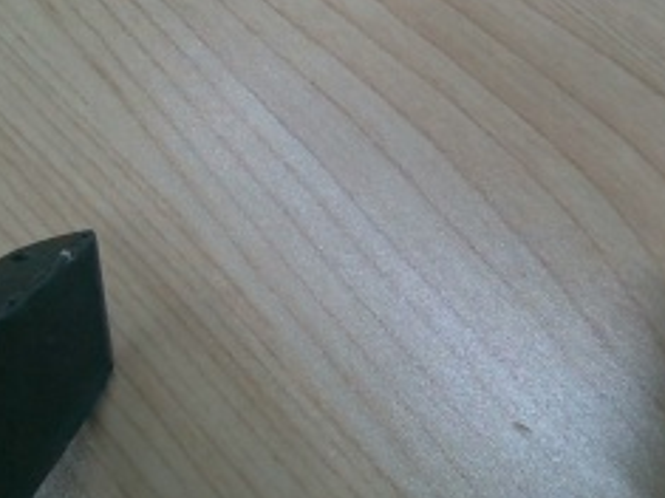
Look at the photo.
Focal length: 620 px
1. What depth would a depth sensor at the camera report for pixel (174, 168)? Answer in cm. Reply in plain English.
11.3 cm from the camera.
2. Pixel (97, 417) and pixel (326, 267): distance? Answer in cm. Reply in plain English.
Estimated: 4.2 cm.
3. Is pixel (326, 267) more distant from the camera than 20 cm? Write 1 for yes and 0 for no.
0
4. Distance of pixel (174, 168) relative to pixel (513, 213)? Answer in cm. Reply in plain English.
Best guess: 6.2 cm.
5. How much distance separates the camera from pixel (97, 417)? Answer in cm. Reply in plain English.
Looks like 9.6 cm.
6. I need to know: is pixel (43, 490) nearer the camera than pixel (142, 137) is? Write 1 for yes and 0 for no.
1
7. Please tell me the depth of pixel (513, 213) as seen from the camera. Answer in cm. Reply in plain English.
Looks like 10.7 cm.
